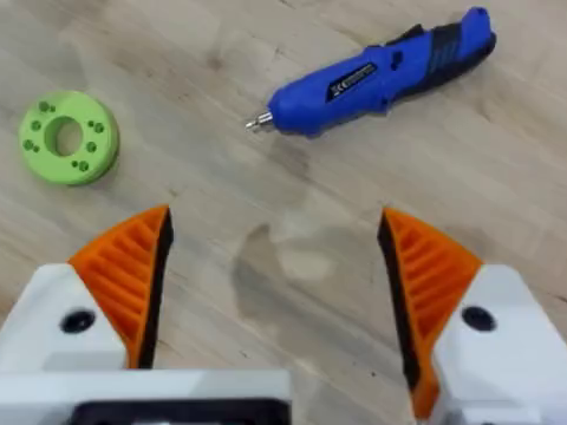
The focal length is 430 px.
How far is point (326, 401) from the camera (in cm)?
40.3
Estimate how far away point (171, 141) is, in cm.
41.8
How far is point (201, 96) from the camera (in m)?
0.42
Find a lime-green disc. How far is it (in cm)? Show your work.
Position in the image: (76, 169)
Opposite edges: (19, 138), (117, 138)
Span in the image = 117 - 19 = 98 px
Real span ≈ 9.2 cm
Distance from the camera = focal length * real span / span in the image = 430 * 9.2 / 98 = 40.4 cm
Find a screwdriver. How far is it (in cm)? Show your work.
Position in the image: (406, 66)
Opposite edges: (271, 128), (491, 26)
Span in the image = sqrt((491 - 271)^2 + (128 - 26)^2) = 242 px
Real span ≈ 20.4 cm
Distance from the camera = focal length * real span / span in the image = 430 * 20.4 / 242 = 36.2 cm
